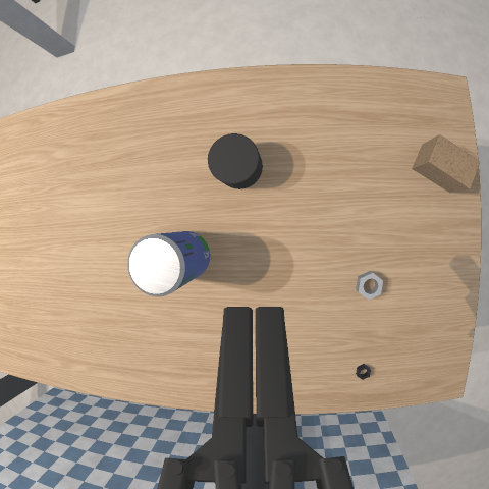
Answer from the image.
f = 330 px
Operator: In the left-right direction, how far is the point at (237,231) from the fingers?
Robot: 2.0 cm to the left
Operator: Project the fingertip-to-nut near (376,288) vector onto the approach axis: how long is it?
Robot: 17.9 cm
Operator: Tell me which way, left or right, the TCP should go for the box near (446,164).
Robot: right
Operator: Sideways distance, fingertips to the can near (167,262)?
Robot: 8.7 cm to the left
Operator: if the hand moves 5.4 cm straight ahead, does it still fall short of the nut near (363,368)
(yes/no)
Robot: yes
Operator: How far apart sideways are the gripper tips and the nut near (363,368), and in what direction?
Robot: 15.6 cm to the right
